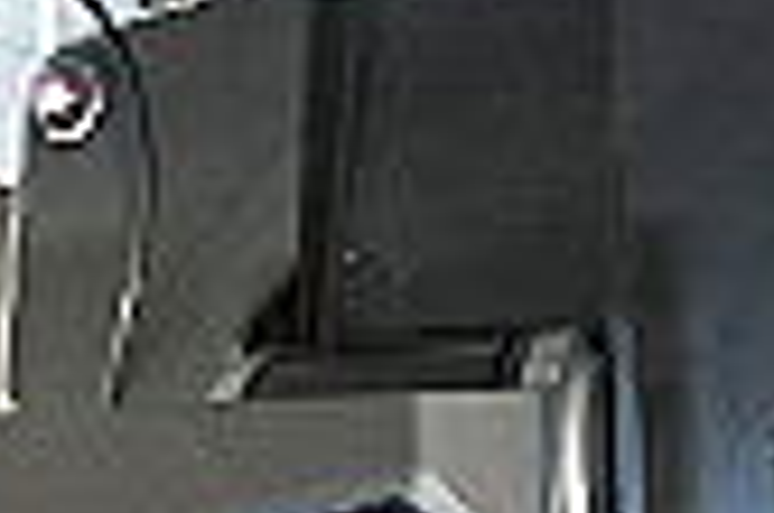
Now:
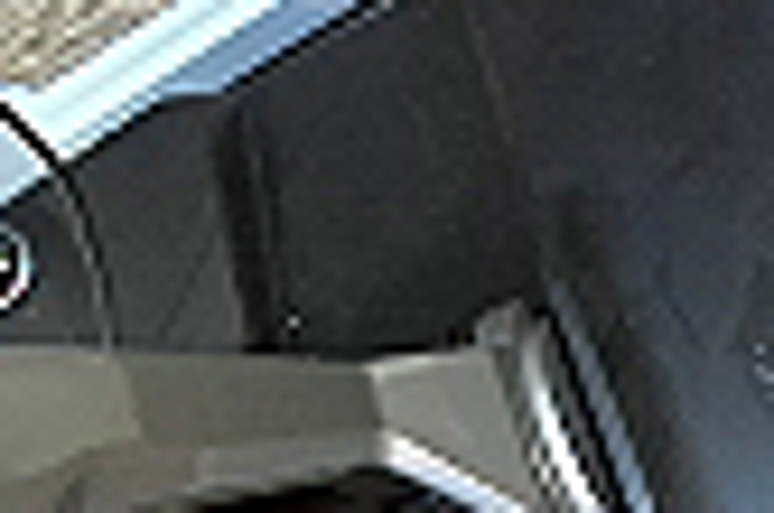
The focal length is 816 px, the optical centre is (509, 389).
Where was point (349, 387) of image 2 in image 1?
[393, 426]
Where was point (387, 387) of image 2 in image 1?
[430, 423]
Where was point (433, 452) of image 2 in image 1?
[456, 497]
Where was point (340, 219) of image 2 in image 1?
[421, 161]
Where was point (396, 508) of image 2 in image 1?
out of view
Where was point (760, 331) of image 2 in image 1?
out of view
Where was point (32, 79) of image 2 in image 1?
out of view
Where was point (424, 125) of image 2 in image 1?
[533, 92]
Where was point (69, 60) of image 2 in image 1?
out of view
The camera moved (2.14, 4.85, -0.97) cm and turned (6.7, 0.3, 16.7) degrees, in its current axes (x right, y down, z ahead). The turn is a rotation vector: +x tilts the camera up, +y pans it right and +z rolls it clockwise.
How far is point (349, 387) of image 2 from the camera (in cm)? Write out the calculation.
Same point in image 1: (393, 426)
Lens distortion: small
Corrected for the turn = (393, 426) rotated by (-6.7, -0.3, -16.7) degrees = (417, 554)
Disparity in y = 554 − 387 = 167 px
Pixels from centre = 554 − 389 = 165 px
Depth = (focal length × move down − pixels from centre × move ahead) / disparity = (816 × 4.85 − 165 × (-0.97)) / 167 = (3957.6 − (-160.05)) / 167 = 4117.65 / 167 = 24.7 cm
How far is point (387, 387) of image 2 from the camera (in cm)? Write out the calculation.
Same point in image 1: (430, 423)
Lens distortion: small
Corrected for the turn = (430, 423) rotated by (-6.7, -0.3, -16.7) degrees = (452, 541)
Disparity in y = 541 − 387 = 154 px
Pixels from centre = 541 − 389 = 152 px
Depth = (focal length × move down − pixels from centre × move ahead) / disparity = (816 × 4.85 − 152 × (-0.97)) / 154 = (3957.6 − (-147.44)) / 154 = 4105.04 / 154 = 26.7 cm
